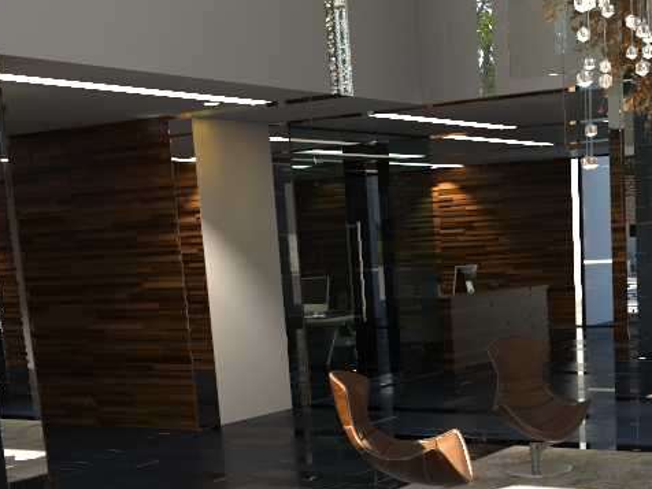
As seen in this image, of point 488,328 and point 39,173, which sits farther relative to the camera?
point 488,328

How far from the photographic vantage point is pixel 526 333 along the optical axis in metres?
16.3

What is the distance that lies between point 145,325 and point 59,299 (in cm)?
116

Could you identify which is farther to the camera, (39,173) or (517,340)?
(39,173)

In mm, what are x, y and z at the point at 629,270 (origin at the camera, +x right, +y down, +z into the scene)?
(2536, 196, 9872)

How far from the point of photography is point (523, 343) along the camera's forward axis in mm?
8364

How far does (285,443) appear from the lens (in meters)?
9.98

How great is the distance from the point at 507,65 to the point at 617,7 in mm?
1696

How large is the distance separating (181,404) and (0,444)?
403 centimetres

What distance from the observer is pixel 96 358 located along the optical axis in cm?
1180

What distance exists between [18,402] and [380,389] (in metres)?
6.40

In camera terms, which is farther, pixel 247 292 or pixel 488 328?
pixel 488 328

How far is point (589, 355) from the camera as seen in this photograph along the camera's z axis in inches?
604

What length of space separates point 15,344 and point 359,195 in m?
6.47

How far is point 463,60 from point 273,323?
318 cm

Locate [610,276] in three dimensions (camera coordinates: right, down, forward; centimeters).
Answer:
(473, 48, 1967)

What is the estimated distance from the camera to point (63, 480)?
899cm

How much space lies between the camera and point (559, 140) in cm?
1608

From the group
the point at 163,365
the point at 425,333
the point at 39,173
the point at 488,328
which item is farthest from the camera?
the point at 488,328

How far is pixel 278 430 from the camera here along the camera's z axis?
35.1 feet

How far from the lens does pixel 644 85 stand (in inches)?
347

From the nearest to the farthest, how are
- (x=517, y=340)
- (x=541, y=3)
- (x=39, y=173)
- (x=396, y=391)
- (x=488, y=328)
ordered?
(x=517, y=340), (x=541, y=3), (x=39, y=173), (x=396, y=391), (x=488, y=328)

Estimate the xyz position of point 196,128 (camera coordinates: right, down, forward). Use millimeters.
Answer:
(-1144, -1003, 11336)
